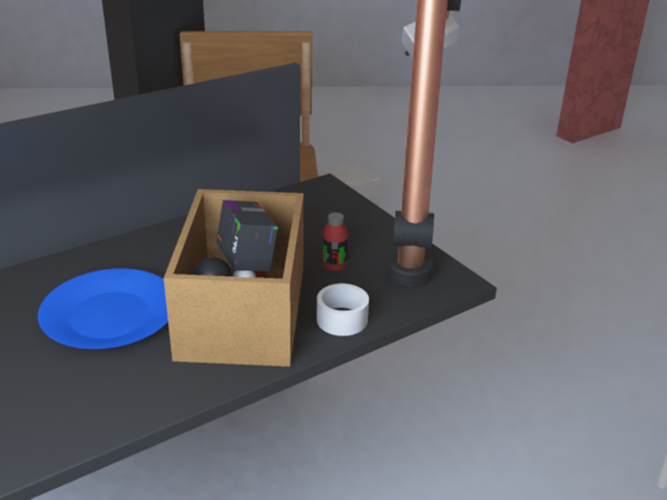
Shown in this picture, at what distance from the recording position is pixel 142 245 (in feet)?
5.583

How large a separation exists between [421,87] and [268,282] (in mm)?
449

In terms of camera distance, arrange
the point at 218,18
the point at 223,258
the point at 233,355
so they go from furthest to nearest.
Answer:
the point at 218,18
the point at 223,258
the point at 233,355

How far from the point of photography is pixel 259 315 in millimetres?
1334

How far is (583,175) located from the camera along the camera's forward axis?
3706 millimetres

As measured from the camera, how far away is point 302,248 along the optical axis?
1.583 meters

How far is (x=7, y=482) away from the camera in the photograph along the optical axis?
1162mm

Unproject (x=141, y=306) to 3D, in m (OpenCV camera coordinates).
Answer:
(-0.354, 0.104, 1.517)

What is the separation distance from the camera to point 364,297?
1480 millimetres

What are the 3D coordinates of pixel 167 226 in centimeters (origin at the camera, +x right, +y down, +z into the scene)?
(-35.8, -5.1, 176.9)

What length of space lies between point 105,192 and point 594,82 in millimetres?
2742

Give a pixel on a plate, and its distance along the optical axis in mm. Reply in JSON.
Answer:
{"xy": [105, 308], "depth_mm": 1508}

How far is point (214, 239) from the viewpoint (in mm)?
1601

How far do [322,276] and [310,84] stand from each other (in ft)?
4.113

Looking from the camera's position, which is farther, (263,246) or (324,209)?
(324,209)

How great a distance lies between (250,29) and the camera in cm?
435.5

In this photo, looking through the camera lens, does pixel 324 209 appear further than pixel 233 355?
Yes

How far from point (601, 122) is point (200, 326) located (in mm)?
3191
